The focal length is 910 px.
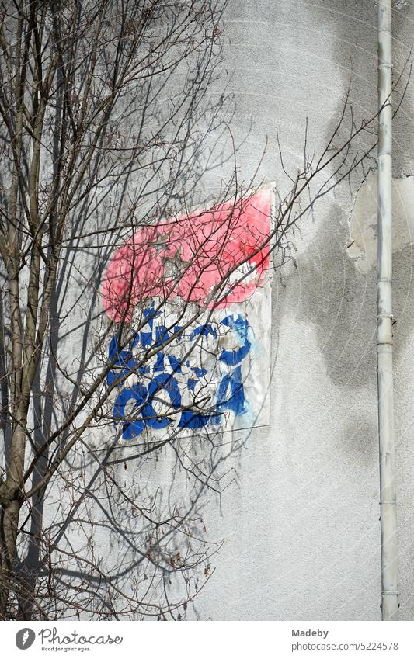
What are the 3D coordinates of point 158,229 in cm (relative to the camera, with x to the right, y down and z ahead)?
(-37, -77, 698)

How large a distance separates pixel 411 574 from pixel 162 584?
1.73 metres

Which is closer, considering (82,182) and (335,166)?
(335,166)

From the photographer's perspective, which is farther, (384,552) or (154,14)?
(154,14)

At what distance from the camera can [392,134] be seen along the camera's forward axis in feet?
20.1

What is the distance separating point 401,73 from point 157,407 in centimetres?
289

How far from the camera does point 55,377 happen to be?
721cm

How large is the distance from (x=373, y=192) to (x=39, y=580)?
3.67 metres

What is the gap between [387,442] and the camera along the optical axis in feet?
18.3

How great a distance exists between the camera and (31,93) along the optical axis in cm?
724

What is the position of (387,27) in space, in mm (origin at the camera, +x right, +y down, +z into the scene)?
(1255, -2095, 6312)

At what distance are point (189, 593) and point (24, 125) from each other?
12.2ft

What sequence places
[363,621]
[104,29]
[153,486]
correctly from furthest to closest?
[104,29]
[153,486]
[363,621]

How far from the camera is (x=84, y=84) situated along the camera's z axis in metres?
7.65

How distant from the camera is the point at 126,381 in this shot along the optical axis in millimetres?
6758

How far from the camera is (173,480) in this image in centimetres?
634

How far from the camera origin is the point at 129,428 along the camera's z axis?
21.8ft

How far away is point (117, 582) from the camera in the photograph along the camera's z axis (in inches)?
250

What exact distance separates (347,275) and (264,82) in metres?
1.70

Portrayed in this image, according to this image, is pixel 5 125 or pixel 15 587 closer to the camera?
pixel 15 587

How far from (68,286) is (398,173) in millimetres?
2811

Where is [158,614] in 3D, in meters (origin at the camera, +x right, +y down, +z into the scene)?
(-0.32, 1.89, 6.05)

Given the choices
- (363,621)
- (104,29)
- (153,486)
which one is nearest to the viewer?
(363,621)
